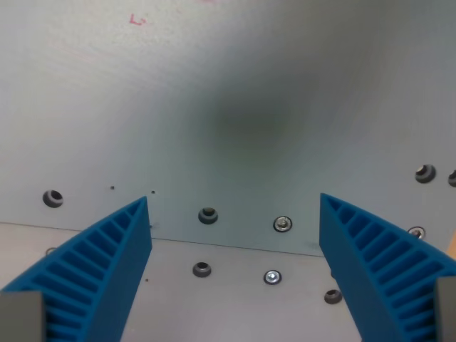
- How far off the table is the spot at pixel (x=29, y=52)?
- about 0.0 inches
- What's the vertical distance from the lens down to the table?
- about 14.0 inches
